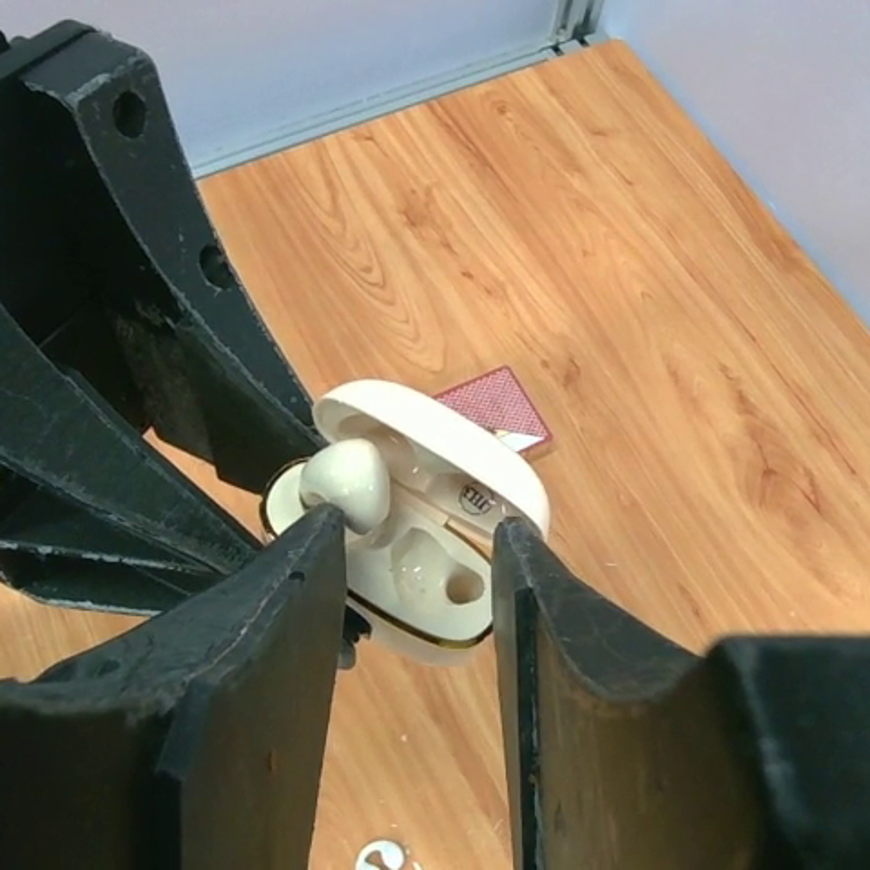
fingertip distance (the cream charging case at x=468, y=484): 1.3 cm
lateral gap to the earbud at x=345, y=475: 1.3 cm to the left
